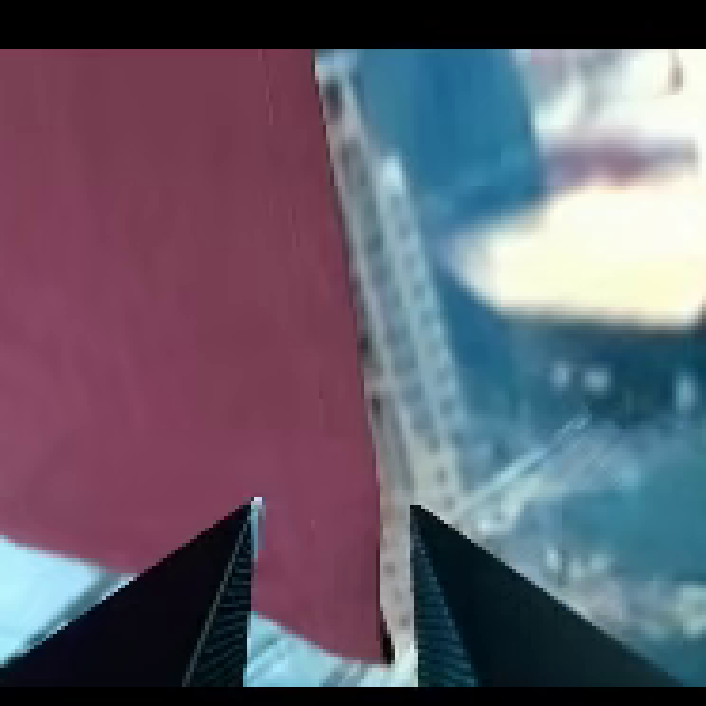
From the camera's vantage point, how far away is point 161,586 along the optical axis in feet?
0.48

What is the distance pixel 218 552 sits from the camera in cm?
16.3

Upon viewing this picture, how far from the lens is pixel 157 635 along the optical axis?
128 millimetres

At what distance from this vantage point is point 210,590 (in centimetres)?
14.8

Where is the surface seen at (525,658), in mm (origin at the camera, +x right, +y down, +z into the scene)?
(25, 45, 126)

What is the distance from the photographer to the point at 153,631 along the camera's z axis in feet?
0.42

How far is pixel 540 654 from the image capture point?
0.415 ft

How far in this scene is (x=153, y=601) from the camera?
0.14 m

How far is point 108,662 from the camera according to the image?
12.3 cm

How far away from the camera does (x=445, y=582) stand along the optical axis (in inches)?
6.19

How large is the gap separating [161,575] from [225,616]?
1.7 centimetres

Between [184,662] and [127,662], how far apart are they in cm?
1.3

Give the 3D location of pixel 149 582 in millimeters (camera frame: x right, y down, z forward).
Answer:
(-35, 40, 148)

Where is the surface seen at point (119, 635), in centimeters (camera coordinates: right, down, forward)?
(-3.5, 4.3, 12.8)
